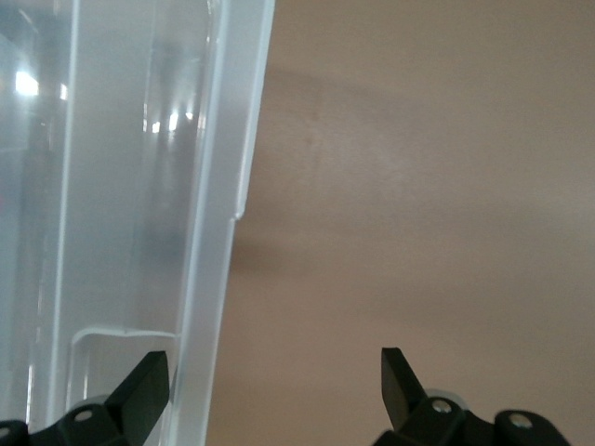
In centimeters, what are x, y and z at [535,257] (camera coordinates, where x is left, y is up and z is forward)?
(-23.3, -3.3, 35.2)

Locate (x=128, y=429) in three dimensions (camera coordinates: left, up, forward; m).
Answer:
(0.055, -0.066, 0.114)

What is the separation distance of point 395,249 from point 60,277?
268 mm

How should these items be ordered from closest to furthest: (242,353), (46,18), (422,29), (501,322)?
(46,18)
(422,29)
(242,353)
(501,322)

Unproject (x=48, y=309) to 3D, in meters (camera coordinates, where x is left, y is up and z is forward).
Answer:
(0.198, -0.068, 0.282)

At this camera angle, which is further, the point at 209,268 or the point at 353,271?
the point at 353,271

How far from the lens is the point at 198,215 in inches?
5.92

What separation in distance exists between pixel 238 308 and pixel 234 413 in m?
0.11

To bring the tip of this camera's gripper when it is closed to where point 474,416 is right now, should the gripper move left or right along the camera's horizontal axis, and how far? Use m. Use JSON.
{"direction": "right", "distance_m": 0.063}

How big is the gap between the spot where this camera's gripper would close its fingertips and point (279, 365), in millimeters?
190

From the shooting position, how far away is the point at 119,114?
24.4 cm

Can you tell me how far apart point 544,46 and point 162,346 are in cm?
40.2

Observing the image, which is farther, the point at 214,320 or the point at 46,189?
the point at 46,189

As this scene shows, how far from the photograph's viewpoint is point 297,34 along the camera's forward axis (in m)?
0.28

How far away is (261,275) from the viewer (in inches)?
12.58

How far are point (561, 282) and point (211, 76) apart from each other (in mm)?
391

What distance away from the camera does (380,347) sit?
0.35 meters

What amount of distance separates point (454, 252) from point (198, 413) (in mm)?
268

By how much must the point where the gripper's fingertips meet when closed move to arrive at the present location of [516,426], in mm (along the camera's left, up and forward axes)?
(-67, 7, -71)

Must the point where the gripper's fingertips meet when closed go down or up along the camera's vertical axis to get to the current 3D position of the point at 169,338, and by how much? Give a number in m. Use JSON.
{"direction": "down", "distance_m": 0.024}

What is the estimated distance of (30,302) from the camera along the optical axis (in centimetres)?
28.6

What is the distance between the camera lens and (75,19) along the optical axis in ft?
0.75

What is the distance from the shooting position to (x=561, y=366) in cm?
38.2

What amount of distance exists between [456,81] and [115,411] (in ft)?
1.08

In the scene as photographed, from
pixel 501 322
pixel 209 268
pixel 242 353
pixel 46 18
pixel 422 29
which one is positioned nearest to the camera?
pixel 209 268

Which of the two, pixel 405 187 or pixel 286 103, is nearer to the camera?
pixel 286 103

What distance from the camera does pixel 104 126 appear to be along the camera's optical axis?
0.794 ft
